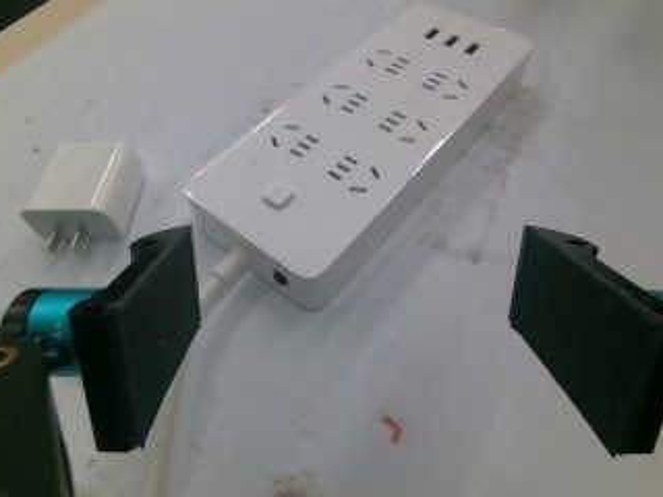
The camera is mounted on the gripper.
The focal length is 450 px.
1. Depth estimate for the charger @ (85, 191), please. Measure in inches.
The camera is 8.8in from the charger @ (85, 191).
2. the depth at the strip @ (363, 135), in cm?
Close to 23.3cm.
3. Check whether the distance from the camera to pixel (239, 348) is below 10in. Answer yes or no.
yes
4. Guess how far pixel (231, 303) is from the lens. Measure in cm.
The depth is 20.7cm.
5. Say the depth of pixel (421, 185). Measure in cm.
22.9cm, roughly.
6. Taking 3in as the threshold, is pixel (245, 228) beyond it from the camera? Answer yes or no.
yes
